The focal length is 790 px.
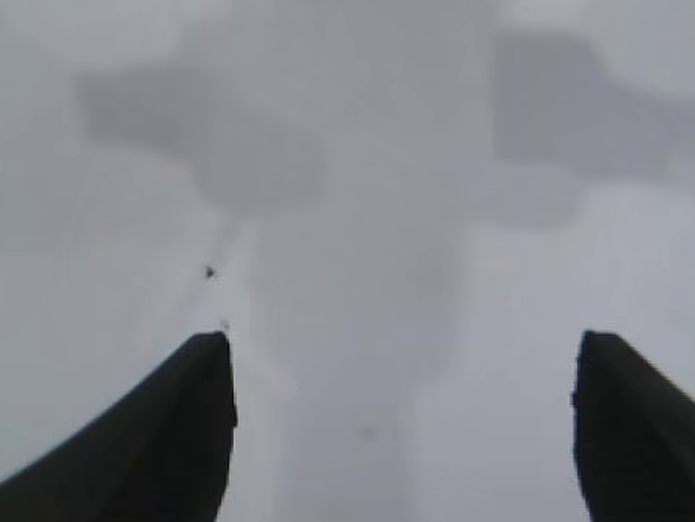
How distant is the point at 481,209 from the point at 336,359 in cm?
7.1

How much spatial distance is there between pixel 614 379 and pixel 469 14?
0.411ft

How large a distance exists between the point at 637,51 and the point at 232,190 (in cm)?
12.1

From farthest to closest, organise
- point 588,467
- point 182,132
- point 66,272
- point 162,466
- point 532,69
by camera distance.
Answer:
point 66,272 > point 182,132 > point 532,69 > point 588,467 > point 162,466

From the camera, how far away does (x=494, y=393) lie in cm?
25.3

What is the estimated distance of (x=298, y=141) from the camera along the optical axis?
0.226 meters

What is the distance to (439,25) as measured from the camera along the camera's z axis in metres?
0.203

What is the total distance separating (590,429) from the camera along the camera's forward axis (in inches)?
4.49

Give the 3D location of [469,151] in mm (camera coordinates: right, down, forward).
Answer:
(34, -30, 217)

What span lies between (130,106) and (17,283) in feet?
0.256

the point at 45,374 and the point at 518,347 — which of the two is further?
the point at 45,374

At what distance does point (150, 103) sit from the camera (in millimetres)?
230

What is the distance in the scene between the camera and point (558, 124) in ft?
0.684

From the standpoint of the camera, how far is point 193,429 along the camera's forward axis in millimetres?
105

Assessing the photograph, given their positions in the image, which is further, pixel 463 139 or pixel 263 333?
pixel 263 333

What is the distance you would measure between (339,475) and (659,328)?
0.121 m

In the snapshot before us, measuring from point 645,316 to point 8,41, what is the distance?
0.657ft

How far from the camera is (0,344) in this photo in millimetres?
282

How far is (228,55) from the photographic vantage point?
218 millimetres

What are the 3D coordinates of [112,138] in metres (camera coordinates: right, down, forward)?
(-0.069, -0.036, 0.237)

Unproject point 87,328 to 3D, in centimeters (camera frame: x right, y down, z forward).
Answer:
(-8.6, 2.2, 27.2)

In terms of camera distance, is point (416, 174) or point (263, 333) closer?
point (416, 174)

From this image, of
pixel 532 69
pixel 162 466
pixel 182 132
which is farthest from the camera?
pixel 182 132
